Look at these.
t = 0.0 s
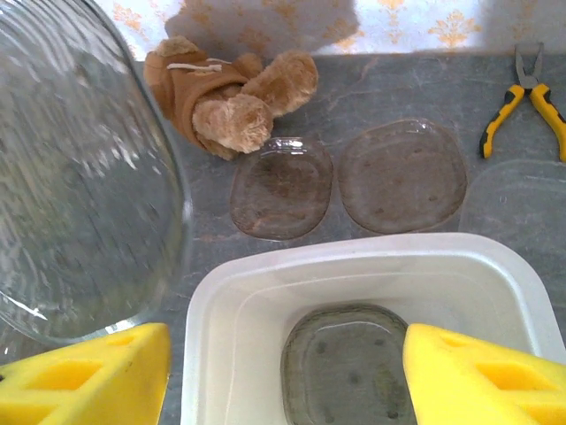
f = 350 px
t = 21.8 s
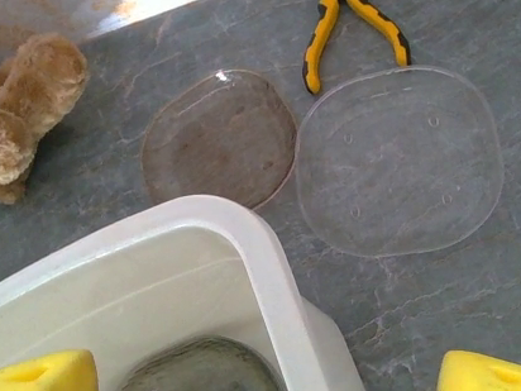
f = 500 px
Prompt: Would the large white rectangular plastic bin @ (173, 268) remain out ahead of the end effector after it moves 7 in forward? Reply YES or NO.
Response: NO

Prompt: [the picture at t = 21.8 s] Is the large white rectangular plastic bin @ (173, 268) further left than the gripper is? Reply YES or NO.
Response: YES

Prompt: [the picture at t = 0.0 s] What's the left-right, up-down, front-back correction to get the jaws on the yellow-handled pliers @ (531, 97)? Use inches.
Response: right 11.0 in, up 0.6 in, forward 13.4 in

